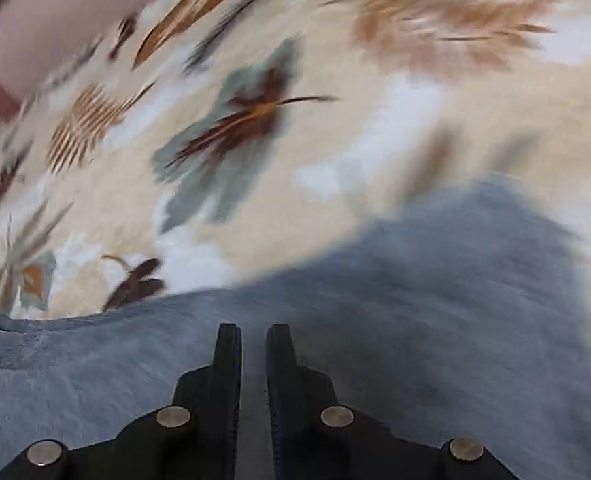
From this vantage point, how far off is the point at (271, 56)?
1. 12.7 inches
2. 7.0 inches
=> 1
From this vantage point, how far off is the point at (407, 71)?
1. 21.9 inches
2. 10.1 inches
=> 2
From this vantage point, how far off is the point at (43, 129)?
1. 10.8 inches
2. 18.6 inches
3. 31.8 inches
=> 2
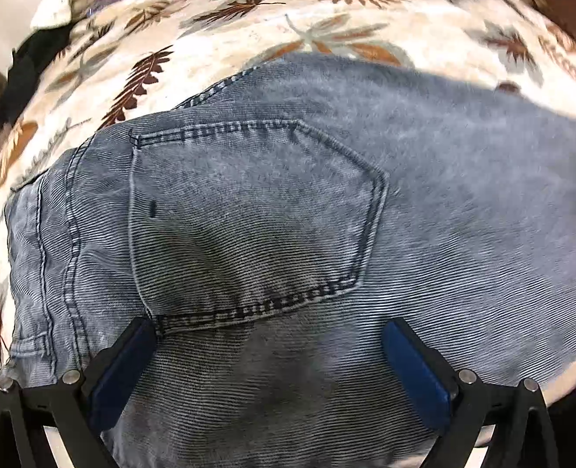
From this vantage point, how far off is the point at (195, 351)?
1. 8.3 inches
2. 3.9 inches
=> 2
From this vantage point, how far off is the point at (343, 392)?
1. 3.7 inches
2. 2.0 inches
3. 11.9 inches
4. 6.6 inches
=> 1
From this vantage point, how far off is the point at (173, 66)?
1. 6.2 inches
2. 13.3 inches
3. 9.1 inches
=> 3
